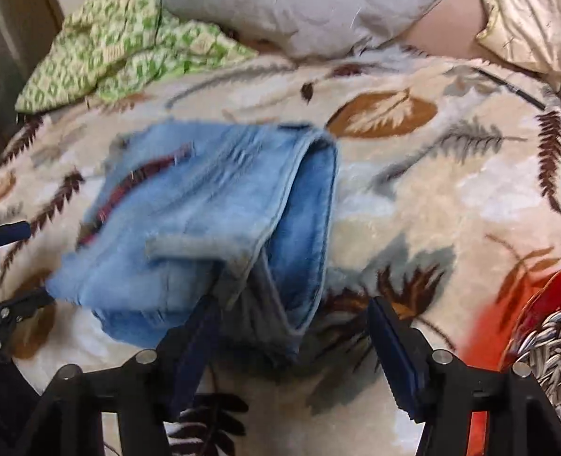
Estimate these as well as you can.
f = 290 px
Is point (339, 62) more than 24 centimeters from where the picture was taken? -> yes
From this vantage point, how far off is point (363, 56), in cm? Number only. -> 39.9
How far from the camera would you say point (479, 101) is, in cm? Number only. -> 31.9
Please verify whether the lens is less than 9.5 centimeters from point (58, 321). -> no
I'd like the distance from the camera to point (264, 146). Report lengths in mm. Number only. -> 207
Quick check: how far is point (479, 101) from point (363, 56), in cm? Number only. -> 19.9
